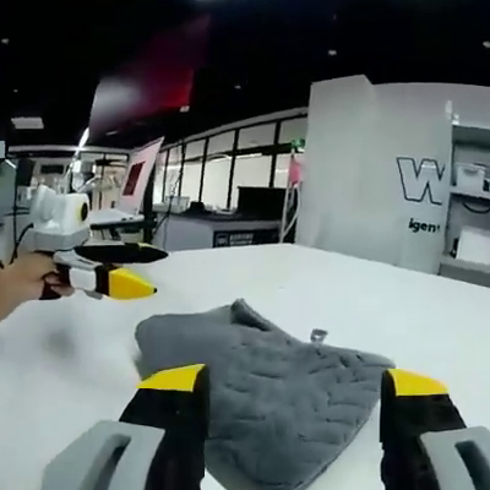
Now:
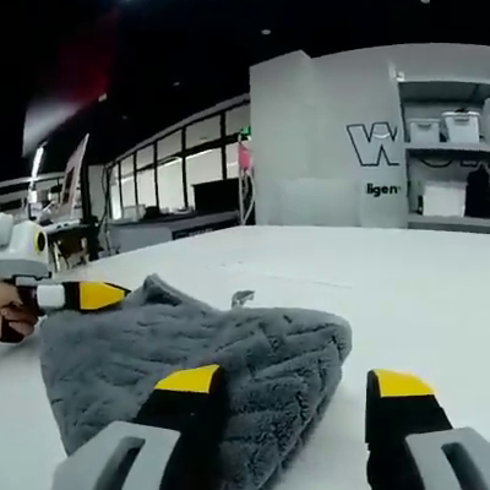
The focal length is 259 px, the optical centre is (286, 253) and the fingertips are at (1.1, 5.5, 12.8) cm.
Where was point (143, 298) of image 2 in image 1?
[231, 317]
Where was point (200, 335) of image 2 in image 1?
[288, 359]
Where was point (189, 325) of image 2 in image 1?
[278, 350]
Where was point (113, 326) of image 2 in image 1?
[217, 342]
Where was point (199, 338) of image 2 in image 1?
[288, 362]
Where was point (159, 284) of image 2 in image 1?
[247, 309]
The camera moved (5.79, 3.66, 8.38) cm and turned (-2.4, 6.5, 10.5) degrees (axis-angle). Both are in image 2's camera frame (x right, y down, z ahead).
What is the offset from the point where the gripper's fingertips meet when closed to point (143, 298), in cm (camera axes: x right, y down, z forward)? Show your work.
Match in image 1: (231, 317)
Lens distortion: too large to triangulate
Depth by eye ~ 24.3 cm
Right of the camera ~ -15.1 cm
Down from the camera ~ 4.8 cm
From the fingertips = (right, down, depth) - fingertips = (-15.1, 4.8, 24.3) - (1.1, 5.5, 12.8) = (-16.2, -0.7, 11.5) cm
Between the fingers? no
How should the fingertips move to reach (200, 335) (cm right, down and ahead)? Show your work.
Match in image 1: (288, 359)
Lens distortion: too large to triangulate
Depth by eye ~ 18.0 cm
Right of the camera ~ -6.4 cm
Down from the camera ~ 6.1 cm
From the fingertips = (right, down, depth) - fingertips = (-6.4, 6.1, 18.0) - (1.1, 5.5, 12.8) = (-7.5, 0.6, 5.2) cm
Between the fingers? no
